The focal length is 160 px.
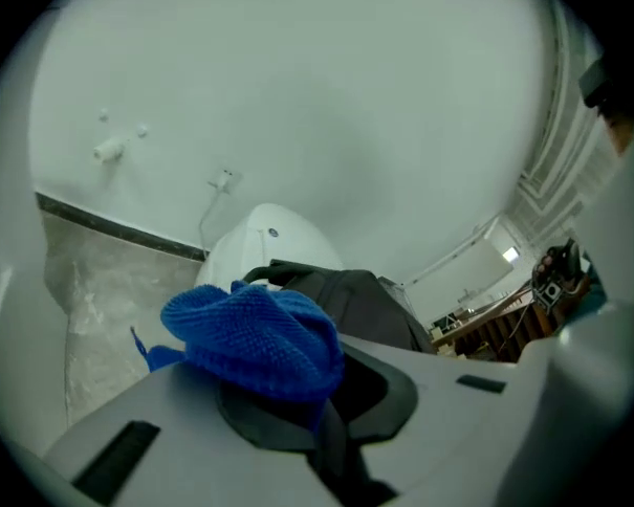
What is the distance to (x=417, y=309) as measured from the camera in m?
2.796

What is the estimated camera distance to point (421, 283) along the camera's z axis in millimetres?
2843

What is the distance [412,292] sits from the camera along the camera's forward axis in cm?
292.6

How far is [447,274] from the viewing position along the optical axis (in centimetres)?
255.2

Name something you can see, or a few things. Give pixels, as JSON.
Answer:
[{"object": "white wall", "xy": [343, 113]}]

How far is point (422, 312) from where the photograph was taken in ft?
8.939

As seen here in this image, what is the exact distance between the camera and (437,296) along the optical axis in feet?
8.529
